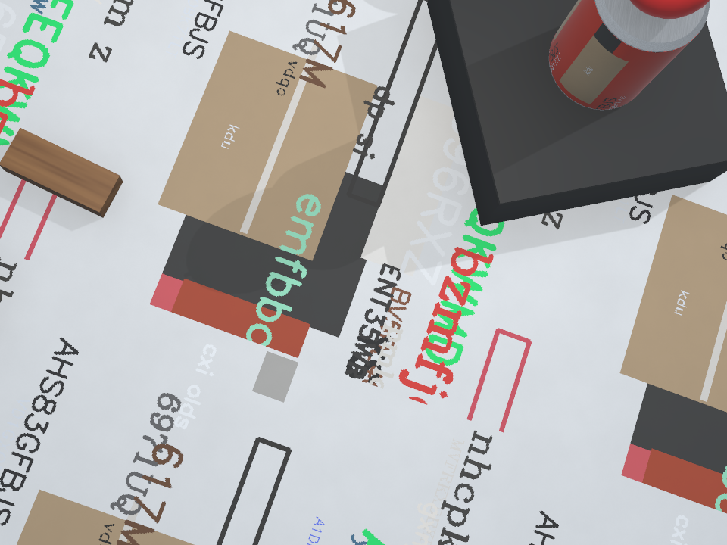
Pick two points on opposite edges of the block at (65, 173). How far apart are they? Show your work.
True size ≈ 8.3 cm
Opposite edges: (9, 147), (114, 197)
Size in the image = √((114 - 9)² + (197 - 147)²) = 116 px
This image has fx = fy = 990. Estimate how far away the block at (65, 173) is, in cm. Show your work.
Distance from the camera = focal length × true size / size in the image = 990 × 8.3 / 116 = 70.8 cm
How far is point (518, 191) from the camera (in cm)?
69.3
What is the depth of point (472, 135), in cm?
72.3
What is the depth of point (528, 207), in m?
0.72
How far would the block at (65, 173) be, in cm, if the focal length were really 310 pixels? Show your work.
Distance from the camera = focal length × true size / size in the image = 310 × 8.3 / 116 = 22.2 cm
